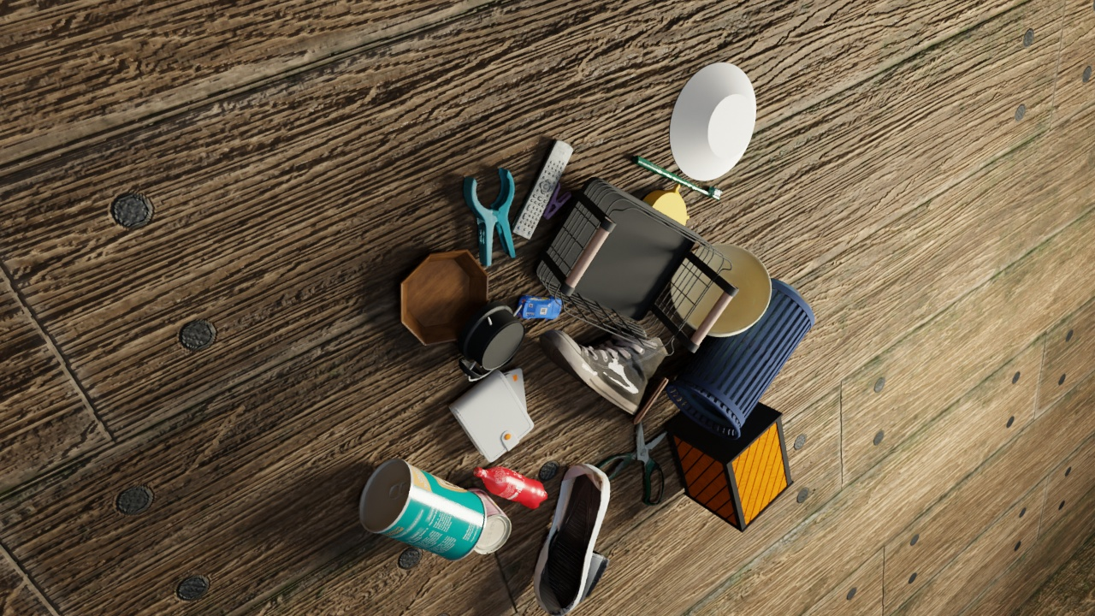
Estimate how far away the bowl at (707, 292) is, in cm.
123.3
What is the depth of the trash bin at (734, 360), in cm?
128.8
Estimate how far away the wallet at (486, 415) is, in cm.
112.5
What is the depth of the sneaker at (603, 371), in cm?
116.0
